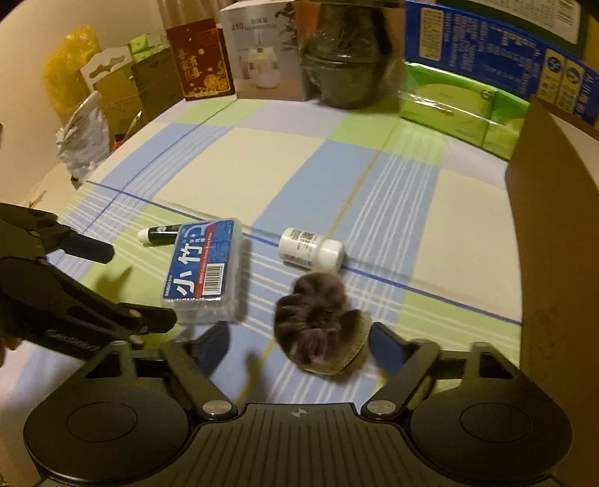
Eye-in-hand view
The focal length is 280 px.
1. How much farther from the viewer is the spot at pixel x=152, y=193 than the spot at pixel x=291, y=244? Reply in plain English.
About 9.3 cm.
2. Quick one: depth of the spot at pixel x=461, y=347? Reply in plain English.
Around 17.2 cm.
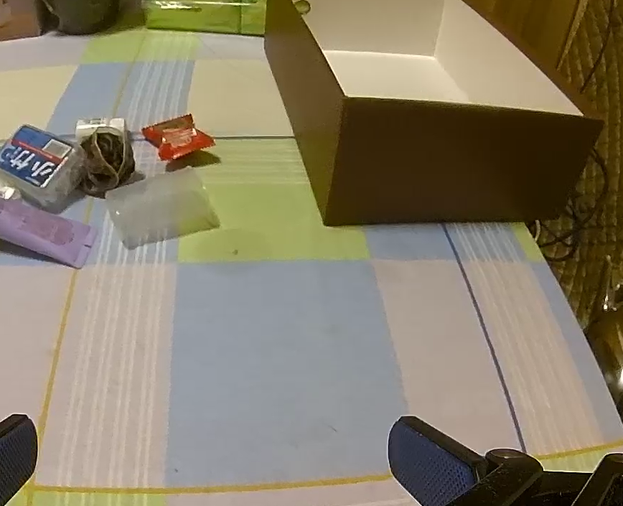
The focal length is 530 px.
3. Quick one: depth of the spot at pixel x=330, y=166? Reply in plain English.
Around 40.6 cm.
